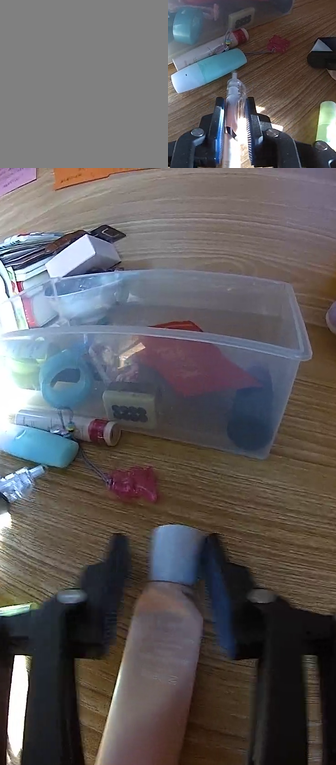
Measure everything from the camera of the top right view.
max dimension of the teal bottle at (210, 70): 0.072 metres
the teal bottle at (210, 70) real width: 0.022 metres
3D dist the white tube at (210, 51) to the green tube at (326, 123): 0.124 metres
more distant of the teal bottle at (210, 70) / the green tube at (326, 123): the teal bottle
